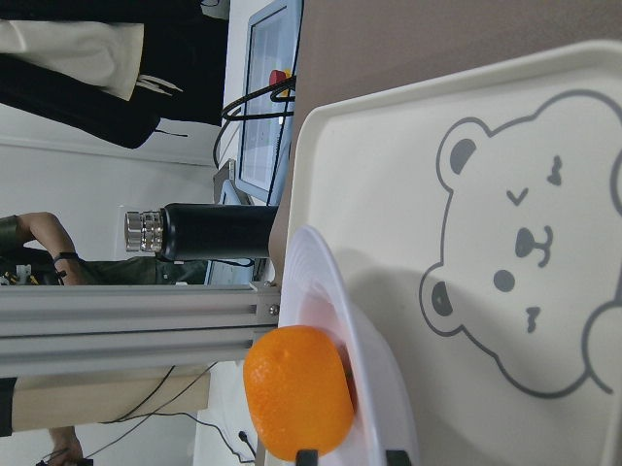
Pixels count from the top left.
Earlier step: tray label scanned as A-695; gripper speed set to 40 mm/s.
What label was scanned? The scanned tray label was A-695.
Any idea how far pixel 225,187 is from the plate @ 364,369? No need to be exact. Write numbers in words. seventy-three centimetres
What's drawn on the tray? A cartoon bear is drawn on it in grey lines.
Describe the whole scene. The view is turned sideways and shows an orange fruit on a pale plate beside a cream tray with a cartoon drawing. Behind them are a metal beam, a black bottle with a silver cap, and some cables. People's arms and dark clothing are partly visible in the background.
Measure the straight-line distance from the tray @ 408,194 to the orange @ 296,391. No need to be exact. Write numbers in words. twelve centimetres
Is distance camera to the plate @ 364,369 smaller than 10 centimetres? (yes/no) no
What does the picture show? It shows a sideways view of an orange on a pale plate, next to a light tray, in a cluttered workspace.
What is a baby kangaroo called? A joey
